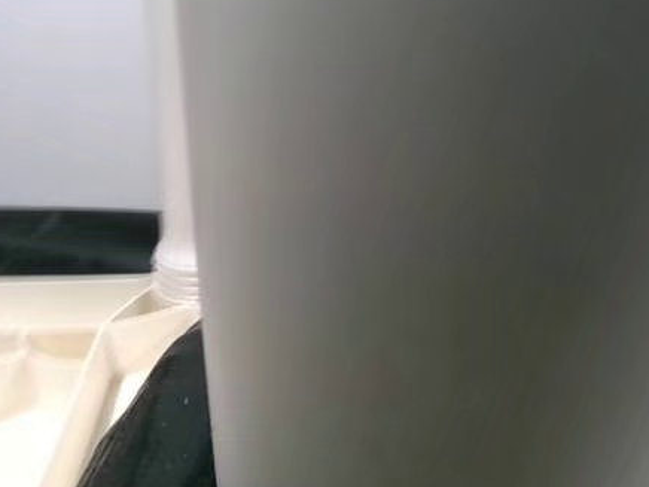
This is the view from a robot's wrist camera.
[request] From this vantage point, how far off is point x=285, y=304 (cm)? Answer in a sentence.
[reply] The distance from the camera to point x=285, y=304 is 5.5 centimetres.
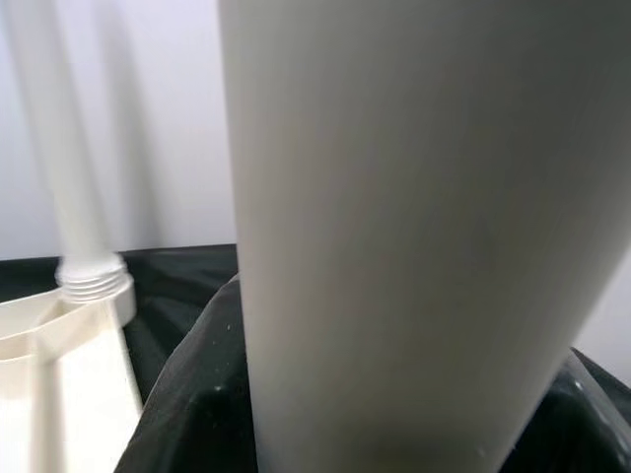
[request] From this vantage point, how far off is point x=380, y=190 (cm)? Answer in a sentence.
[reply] The distance from the camera to point x=380, y=190 is 4.5 centimetres.
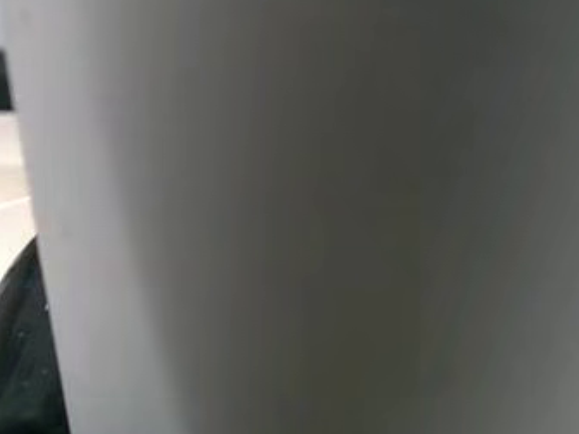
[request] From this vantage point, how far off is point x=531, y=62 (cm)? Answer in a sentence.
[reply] The distance from the camera to point x=531, y=62 is 4.4 centimetres.
